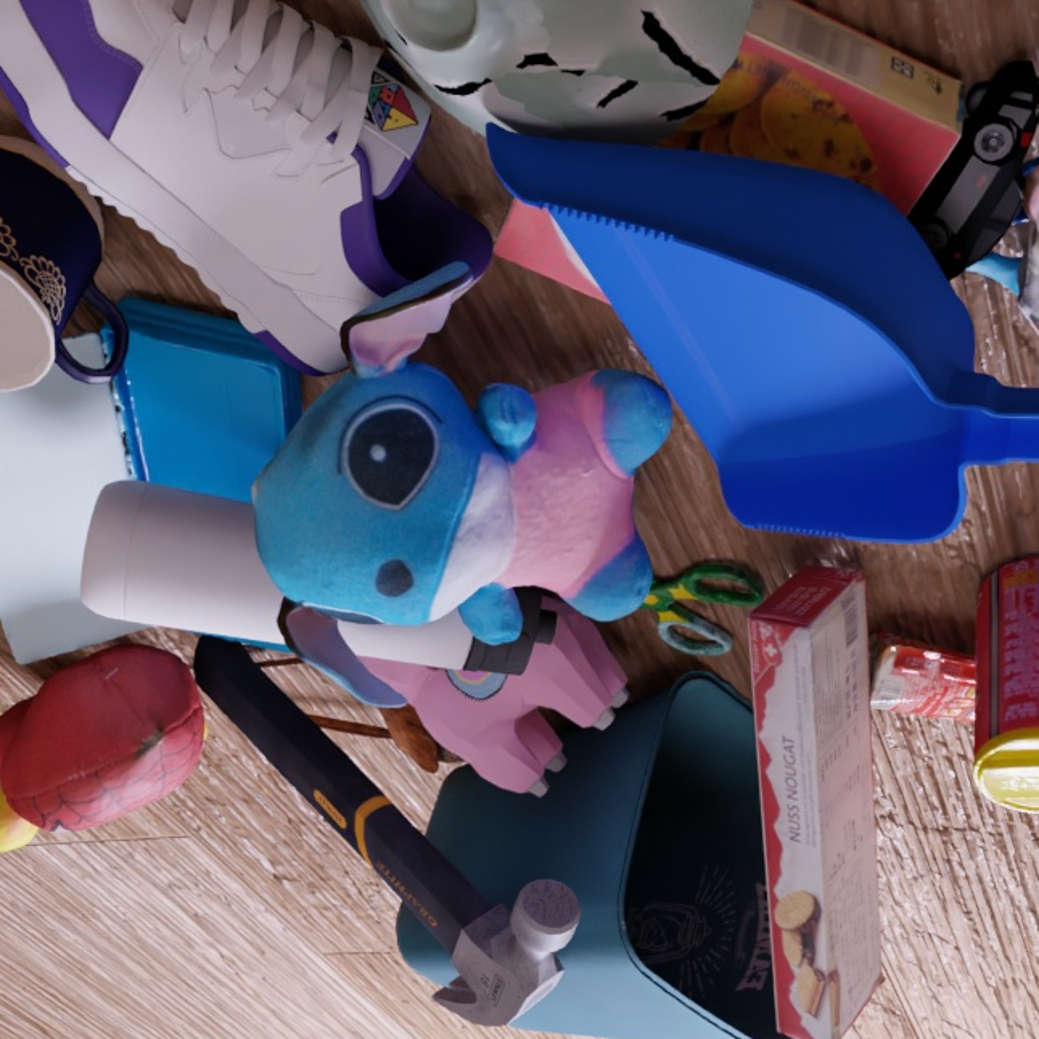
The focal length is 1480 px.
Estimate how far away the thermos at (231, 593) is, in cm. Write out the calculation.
Edge pixels: (84, 551), (534, 641)
Actual span across the view ≈ 23.6 cm
Apparent span = √((534 - 84)² + (641 - 551)²) = 459 px
Depth = focal length × actual span / apparent span = 1480 × 23.6 / 459 = 76.1 cm
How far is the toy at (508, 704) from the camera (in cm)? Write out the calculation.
Edge pixels: (357, 653), (625, 701)
Actual span across the view ≈ 15.8 cm
Apparent span = √((625 - 357)² + (701 - 653)²) = 272 px
Depth = focal length × actual span / apparent span = 1480 × 15.8 / 272 = 86.0 cm
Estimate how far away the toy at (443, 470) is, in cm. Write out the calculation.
Edge pixels: (283, 442), (665, 442)
Actual span across the view ≈ 17.1 cm
Apparent span = 665 - 283 = 382 px
Depth = focal length × actual span / apparent span = 1480 × 17.1 / 382 = 66.3 cm
